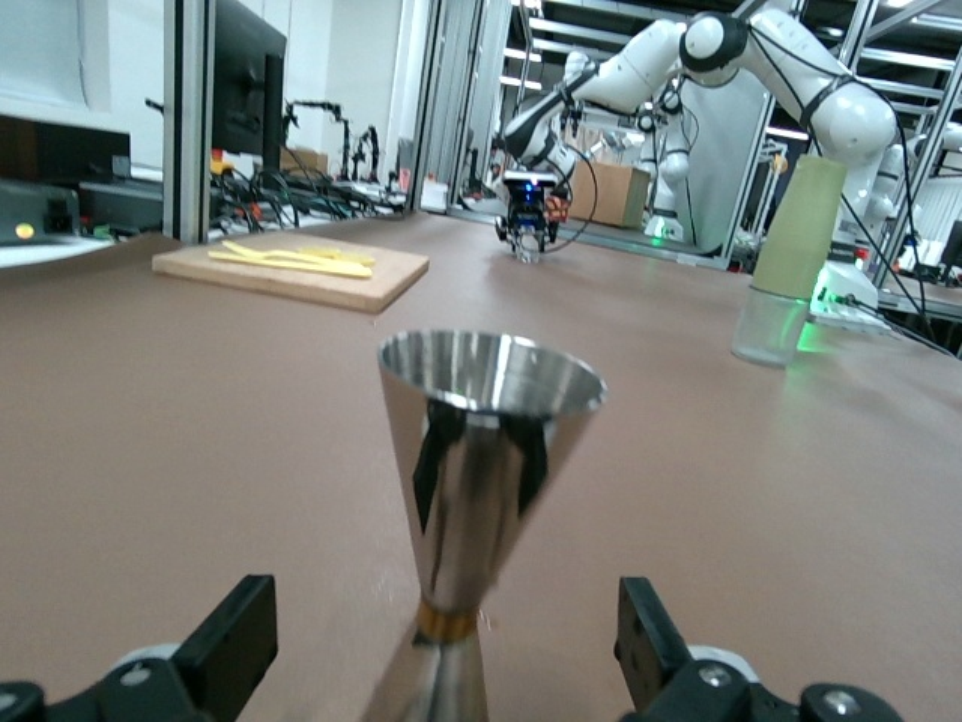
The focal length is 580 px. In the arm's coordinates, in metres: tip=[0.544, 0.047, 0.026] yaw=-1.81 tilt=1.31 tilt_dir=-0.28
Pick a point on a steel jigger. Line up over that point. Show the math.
Steel jigger: at (481, 452)
Going straight down, the gripper lands at: (450, 587)
Offset right in the picture ≈ 0.000 m
Offset up in the picture ≈ -0.041 m, after correcting for the viewing angle (in raw pixels, the point is above the landing spot)
Picture right, in the arm's axes = (cos(yaw), sin(yaw)) = (cos(-1.81), sin(-1.81)) = (-0.237, -0.972)
Picture up, in the arm's axes = (-sin(yaw), cos(yaw)) = (0.972, -0.237)
Move = offset right × picture right + offset up × picture up = 0.000 × (-0.237, -0.972) + (-0.041) × (0.972, -0.237) = (-0.040, 0.010) m
Goal = tip + move = (0.544, 0.047) + (-0.040, 0.010) = (0.504, 0.057) m
Distance to move = √((-0.040)² + 0.010²) = 0.041 m
Lined up before the move (within 0.02 m)? 0.041 ≥ 0.02, so no
